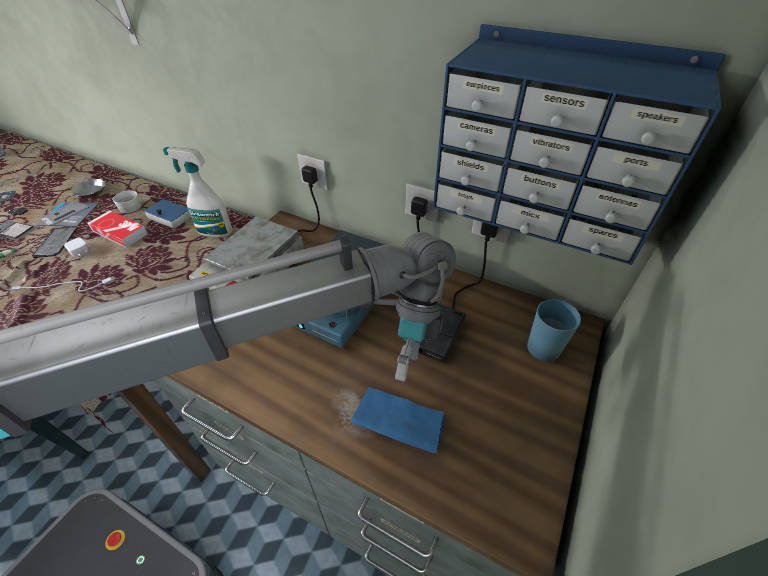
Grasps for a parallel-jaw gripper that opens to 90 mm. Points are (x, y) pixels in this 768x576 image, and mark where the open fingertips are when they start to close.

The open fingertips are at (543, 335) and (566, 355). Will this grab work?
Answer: No

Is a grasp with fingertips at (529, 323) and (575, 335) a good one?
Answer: Yes

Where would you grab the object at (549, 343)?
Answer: [[529, 328], [574, 340]]

